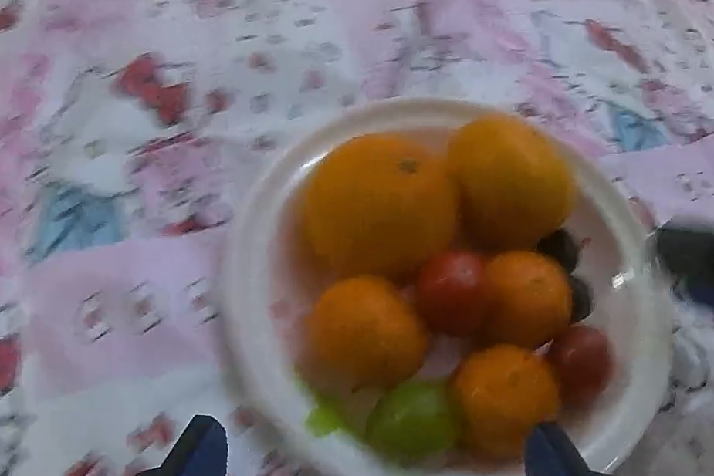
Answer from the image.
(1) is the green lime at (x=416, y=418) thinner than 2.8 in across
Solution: yep
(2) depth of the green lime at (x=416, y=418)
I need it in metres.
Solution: roughly 0.157 m
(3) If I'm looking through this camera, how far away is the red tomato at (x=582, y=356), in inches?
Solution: roughly 7.1 in
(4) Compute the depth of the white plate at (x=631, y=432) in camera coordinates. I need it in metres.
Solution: roughly 0.167 m
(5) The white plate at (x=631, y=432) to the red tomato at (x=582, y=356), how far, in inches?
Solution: roughly 1.5 in
